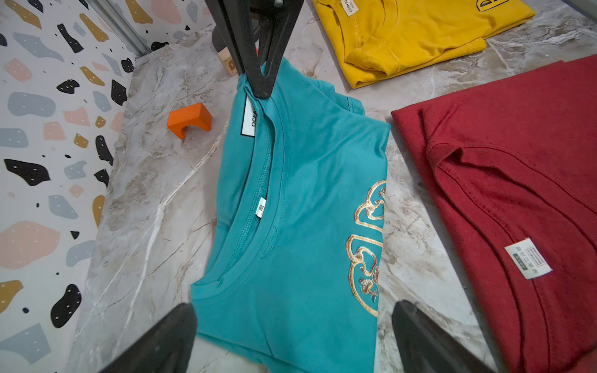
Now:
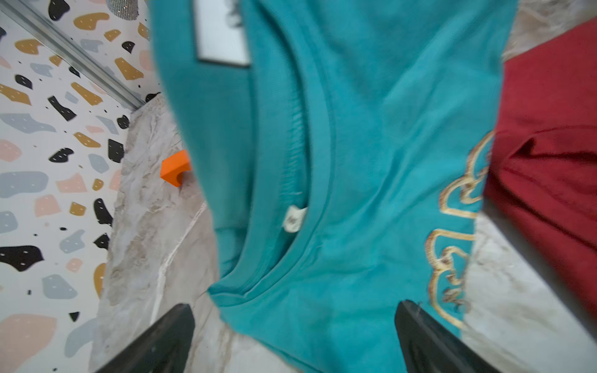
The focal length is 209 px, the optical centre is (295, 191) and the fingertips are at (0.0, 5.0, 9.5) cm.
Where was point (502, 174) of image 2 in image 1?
[436, 171]
